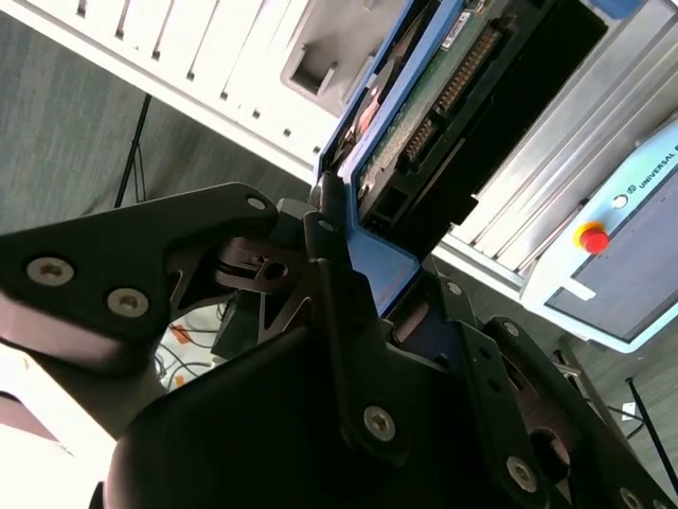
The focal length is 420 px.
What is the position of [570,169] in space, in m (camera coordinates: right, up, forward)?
(0.279, 0.099, 0.498)

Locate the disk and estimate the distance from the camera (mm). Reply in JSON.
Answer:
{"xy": [424, 118], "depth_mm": 118}

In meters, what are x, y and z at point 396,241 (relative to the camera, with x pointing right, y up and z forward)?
(0.019, 0.003, 0.133)

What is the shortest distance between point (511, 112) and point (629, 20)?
1.436ft

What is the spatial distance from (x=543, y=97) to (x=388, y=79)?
3.29 inches

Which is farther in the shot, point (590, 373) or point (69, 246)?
point (590, 373)

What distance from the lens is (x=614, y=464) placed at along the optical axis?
89 mm

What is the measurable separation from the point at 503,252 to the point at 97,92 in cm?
126.6

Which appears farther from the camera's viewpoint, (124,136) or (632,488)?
(124,136)

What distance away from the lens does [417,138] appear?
0.396 feet

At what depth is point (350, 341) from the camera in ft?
0.257

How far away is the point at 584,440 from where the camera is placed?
0.092 m

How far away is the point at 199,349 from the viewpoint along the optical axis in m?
1.598

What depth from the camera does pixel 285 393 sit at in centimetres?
7.0

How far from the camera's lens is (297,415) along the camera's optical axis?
0.223ft

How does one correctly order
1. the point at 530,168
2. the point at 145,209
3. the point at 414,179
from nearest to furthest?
the point at 145,209 → the point at 414,179 → the point at 530,168

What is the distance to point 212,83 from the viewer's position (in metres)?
0.458

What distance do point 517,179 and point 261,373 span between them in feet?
1.652
